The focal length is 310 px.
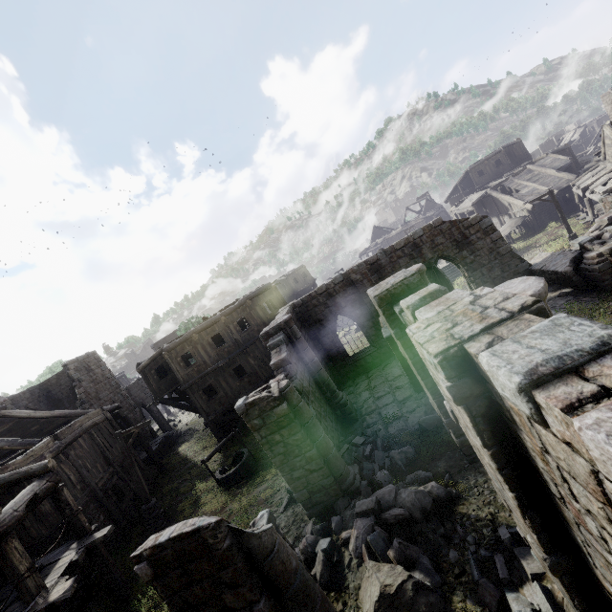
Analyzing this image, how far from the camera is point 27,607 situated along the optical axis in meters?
7.35

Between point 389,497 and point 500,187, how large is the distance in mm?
41220

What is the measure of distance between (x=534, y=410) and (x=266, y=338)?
40.3 ft

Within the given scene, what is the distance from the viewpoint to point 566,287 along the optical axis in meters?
15.1

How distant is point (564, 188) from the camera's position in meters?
30.4

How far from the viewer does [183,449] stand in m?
24.7

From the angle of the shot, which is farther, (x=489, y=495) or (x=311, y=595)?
(x=489, y=495)

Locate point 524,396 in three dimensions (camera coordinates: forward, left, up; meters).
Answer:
(2.36, -1.68, -0.70)

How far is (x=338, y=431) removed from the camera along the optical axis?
13.2 m

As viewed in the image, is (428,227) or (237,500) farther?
(428,227)

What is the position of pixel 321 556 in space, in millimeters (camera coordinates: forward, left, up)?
(7309, -377, -5972)

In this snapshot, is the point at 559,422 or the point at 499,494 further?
the point at 499,494

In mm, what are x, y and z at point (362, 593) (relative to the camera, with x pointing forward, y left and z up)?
(6238, -1160, -5858)

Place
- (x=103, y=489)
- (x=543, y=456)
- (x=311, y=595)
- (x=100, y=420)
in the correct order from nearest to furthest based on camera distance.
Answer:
(x=543, y=456)
(x=311, y=595)
(x=103, y=489)
(x=100, y=420)

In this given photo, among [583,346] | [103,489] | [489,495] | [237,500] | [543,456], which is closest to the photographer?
[583,346]

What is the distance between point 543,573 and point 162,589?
593 centimetres

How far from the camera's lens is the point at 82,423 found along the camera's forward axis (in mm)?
16250

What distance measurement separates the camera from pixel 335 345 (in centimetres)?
1903

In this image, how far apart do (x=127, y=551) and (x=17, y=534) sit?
4.52m

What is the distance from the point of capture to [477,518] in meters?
6.92

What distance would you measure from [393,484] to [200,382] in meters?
15.8

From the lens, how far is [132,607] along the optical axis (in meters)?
8.80

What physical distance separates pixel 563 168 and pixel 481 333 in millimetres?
41061
